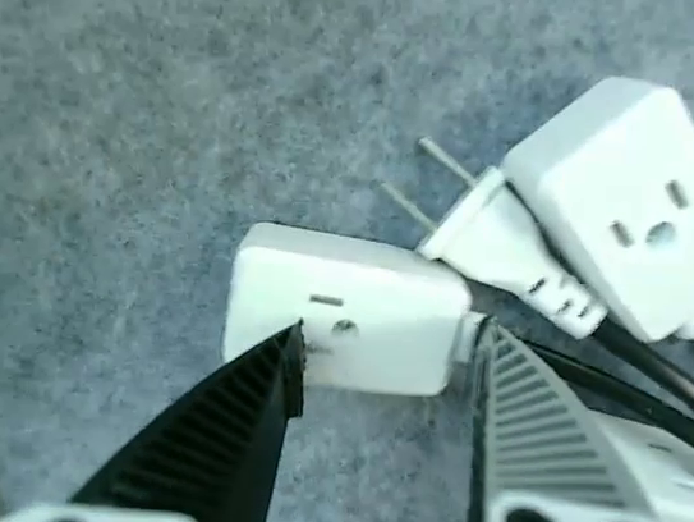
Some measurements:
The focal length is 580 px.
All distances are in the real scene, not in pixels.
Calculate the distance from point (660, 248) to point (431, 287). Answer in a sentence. A straight line from point (660, 248) to point (431, 287) would be 4.9 cm long.
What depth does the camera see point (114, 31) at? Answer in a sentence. In camera coordinates, point (114, 31) has a depth of 13.2 cm.
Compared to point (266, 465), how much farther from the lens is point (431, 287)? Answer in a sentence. Behind point (266, 465), at a greater camera distance, sits point (431, 287), by 2.1 cm.
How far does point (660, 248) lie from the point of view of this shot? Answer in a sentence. The z-distance from the camera to point (660, 248) is 12.5 cm.
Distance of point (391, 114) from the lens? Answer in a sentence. As far as I can tell, point (391, 114) is 13.2 cm from the camera.
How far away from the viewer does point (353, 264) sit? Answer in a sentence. From the viewpoint of this photo, point (353, 264) is 12.7 cm away.
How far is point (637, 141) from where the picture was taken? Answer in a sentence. Point (637, 141) is at a depth of 11.9 cm.
